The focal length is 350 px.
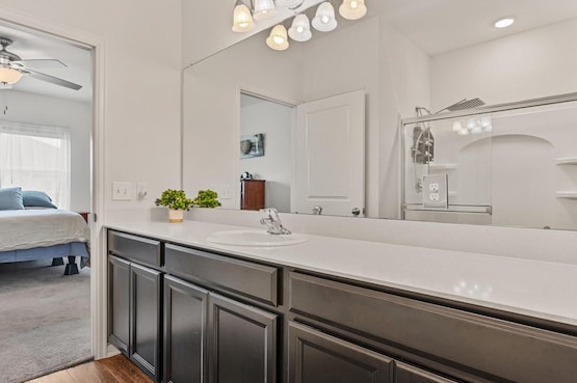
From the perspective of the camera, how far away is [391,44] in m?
1.53

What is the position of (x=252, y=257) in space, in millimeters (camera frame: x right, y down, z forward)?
(-129, 234, 1211)

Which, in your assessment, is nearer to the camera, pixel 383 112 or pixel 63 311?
pixel 383 112

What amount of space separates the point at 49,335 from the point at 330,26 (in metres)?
2.78

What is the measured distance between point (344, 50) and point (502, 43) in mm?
676

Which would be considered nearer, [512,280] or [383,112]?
[512,280]

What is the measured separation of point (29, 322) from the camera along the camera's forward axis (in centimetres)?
272

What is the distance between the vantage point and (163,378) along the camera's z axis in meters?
1.67

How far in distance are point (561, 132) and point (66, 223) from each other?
15.8 feet

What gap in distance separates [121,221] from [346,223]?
60.3 inches

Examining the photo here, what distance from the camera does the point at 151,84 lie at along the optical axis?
8.02 feet

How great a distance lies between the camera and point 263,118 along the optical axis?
2.09 m

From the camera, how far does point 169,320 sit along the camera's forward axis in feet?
5.29

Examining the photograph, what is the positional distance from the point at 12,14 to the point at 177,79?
993mm

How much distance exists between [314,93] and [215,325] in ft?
3.94

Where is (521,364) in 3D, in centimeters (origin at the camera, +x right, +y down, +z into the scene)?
(46, 34, 68)

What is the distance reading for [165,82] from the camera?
253 centimetres

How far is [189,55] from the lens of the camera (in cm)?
256

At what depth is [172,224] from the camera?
2.23 meters

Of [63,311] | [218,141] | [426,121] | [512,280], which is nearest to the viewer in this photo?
[512,280]

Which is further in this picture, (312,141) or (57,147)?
(57,147)

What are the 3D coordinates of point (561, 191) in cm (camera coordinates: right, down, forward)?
(87, 0, 112)

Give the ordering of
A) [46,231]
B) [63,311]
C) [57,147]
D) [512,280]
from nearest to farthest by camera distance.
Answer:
[512,280] < [63,311] < [46,231] < [57,147]
